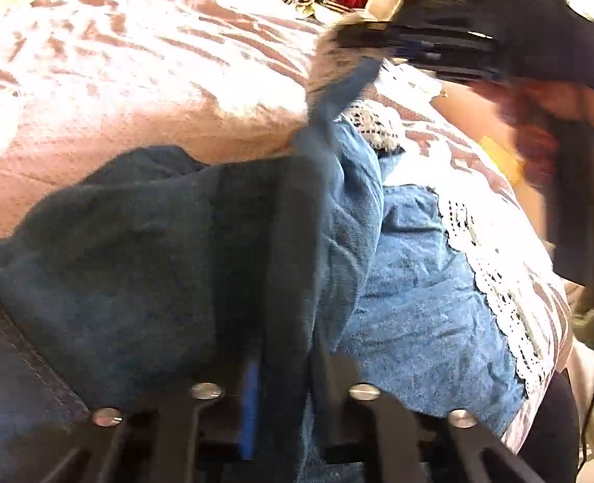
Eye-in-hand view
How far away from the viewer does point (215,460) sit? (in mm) It's roughly 60 millimetres from the lens.
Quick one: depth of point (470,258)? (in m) The camera is 0.243 metres from point (470,258).
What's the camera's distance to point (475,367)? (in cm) 16.8 centimetres, roughly.
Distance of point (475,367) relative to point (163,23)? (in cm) I get 51.5 centimetres.
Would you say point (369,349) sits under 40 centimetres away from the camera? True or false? true
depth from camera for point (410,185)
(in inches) Estimated at 9.6 inches.
